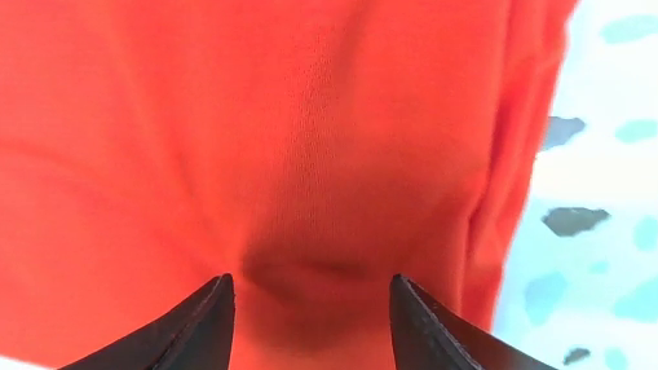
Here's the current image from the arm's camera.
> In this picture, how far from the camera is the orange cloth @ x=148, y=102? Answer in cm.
around 14 centimetres
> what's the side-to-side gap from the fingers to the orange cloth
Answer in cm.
5 centimetres to the left
